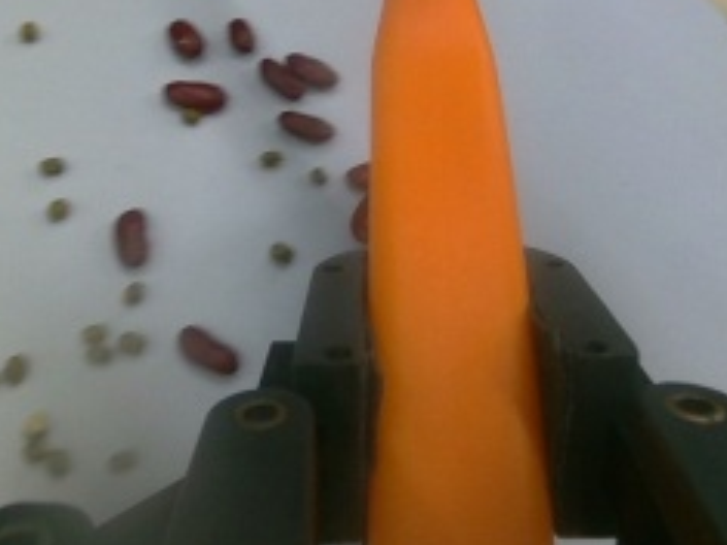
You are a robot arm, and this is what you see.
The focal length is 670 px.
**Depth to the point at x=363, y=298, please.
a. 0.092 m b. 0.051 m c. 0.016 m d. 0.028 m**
a.

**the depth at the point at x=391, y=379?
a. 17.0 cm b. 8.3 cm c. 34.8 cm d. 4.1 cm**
b.

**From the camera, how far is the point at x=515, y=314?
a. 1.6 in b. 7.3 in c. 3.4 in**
c.

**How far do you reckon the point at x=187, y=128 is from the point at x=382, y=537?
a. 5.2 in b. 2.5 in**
a.

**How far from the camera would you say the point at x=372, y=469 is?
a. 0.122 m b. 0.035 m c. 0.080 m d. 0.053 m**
c.

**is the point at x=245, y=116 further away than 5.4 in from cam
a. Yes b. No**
a.

